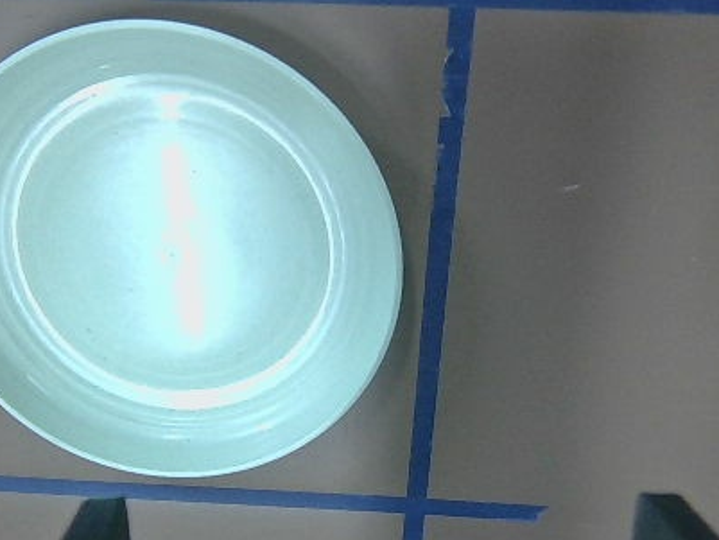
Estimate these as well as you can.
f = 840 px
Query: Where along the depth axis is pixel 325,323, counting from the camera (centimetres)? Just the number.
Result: 36.0
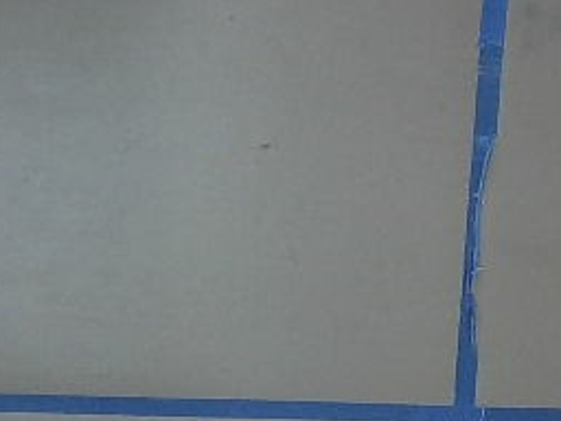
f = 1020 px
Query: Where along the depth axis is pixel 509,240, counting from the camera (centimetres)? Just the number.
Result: 43.3
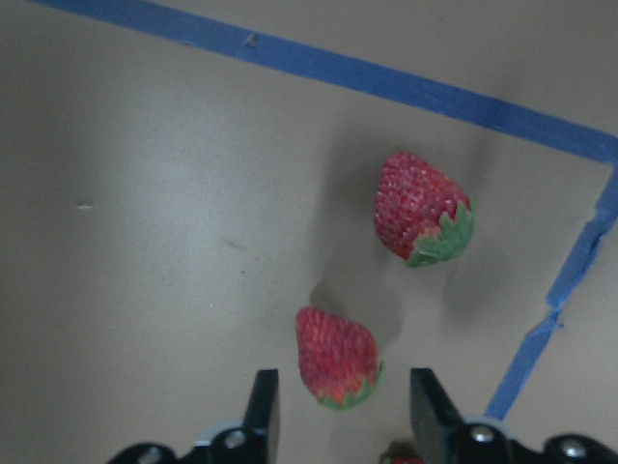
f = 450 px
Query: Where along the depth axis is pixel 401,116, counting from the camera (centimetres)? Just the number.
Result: 15.4
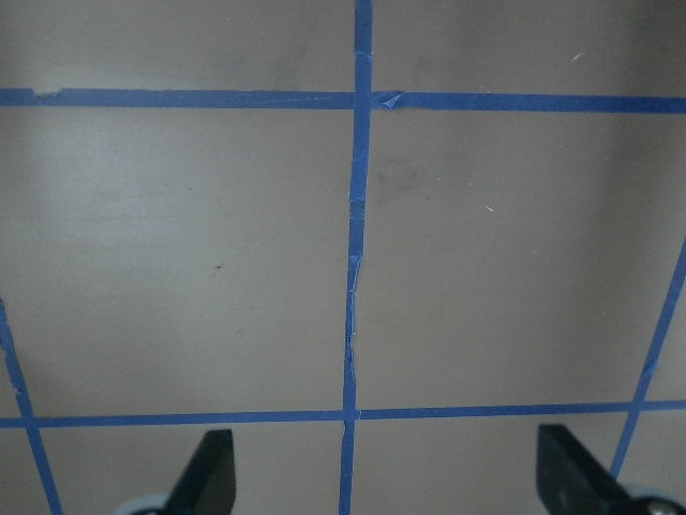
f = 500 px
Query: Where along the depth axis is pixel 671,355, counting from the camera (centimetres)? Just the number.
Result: 38.7
